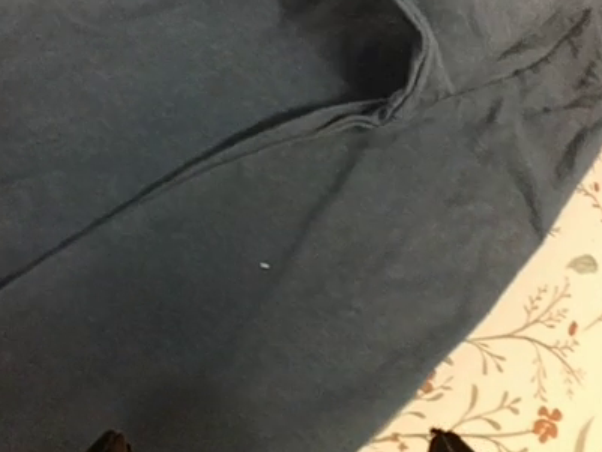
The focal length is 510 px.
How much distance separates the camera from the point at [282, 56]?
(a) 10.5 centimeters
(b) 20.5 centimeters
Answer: (b)
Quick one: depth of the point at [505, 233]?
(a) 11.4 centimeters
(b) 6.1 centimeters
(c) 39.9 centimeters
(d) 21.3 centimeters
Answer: (d)
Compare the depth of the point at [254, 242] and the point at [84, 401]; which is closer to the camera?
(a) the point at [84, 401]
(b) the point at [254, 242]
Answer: (a)
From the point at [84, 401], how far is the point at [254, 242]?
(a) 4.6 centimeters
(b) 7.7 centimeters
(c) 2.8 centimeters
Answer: (b)
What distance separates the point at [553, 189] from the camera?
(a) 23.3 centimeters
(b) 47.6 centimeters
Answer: (a)
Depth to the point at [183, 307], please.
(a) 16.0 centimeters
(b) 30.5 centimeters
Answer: (a)
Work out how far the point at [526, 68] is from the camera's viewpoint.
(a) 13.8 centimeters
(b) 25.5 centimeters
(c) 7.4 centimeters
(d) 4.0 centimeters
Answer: (b)
